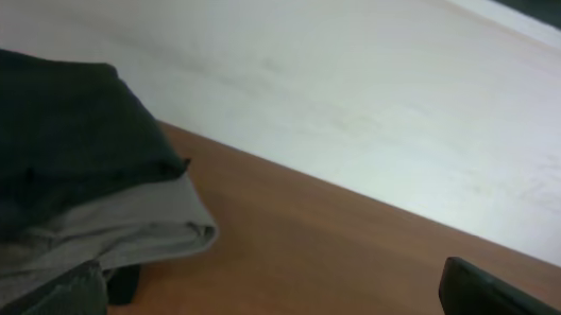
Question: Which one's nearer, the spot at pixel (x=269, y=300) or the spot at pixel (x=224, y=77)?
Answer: Between the spot at pixel (x=269, y=300) and the spot at pixel (x=224, y=77), the one more in the foreground is the spot at pixel (x=269, y=300).

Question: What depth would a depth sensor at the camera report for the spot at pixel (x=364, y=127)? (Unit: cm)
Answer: The spot at pixel (x=364, y=127) appears at a camera distance of 62 centimetres.

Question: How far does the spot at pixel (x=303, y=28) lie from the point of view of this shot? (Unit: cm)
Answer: The spot at pixel (x=303, y=28) appears at a camera distance of 55 centimetres.

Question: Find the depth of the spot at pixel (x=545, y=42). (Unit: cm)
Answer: The camera sees the spot at pixel (x=545, y=42) at a depth of 53 centimetres.

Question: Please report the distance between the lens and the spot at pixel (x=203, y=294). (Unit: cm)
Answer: The range from the camera to the spot at pixel (x=203, y=294) is 36 centimetres.

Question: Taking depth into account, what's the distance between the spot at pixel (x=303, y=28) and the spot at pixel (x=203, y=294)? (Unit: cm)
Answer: In the real scene, the spot at pixel (x=303, y=28) and the spot at pixel (x=203, y=294) are separated by 41 centimetres, point to point.

